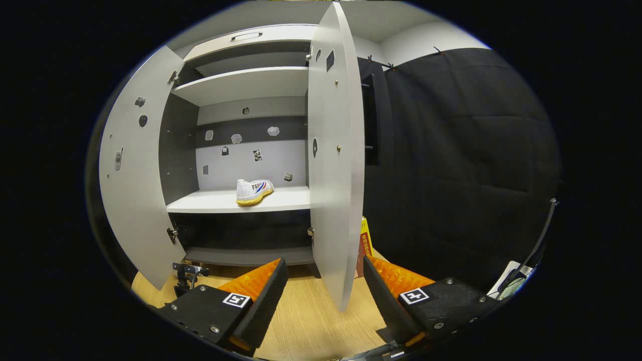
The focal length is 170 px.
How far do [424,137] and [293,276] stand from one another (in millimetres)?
1084

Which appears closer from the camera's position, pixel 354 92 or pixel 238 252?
pixel 354 92

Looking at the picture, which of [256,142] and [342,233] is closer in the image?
[342,233]

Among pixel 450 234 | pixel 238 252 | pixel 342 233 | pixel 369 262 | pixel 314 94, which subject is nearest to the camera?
pixel 369 262

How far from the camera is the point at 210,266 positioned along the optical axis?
50.6 centimetres

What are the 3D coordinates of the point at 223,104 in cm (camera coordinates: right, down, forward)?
(-43.9, -40.8, 53.2)

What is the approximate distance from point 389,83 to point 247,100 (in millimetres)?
996

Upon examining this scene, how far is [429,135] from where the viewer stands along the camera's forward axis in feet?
2.52

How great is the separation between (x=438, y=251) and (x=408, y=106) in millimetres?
1094

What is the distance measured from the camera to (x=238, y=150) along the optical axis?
602 mm

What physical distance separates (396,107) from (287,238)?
44.15 inches

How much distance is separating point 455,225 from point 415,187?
1.250 feet

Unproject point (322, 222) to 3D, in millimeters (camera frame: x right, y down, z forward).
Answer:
(1, 86, 311)

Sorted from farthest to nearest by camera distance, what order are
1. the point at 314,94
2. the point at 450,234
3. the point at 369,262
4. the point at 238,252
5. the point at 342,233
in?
the point at 450,234, the point at 238,252, the point at 314,94, the point at 342,233, the point at 369,262

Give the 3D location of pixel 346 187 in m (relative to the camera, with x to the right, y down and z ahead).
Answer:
(0.028, 0.004, 0.183)

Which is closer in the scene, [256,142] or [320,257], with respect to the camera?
[320,257]

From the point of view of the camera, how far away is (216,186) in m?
0.60

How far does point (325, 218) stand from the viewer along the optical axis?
0.28m

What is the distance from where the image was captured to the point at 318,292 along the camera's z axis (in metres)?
0.47

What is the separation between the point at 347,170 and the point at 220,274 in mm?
714

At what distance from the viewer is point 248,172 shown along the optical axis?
63.5 centimetres

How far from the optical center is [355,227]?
18.4 cm

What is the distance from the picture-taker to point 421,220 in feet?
2.84
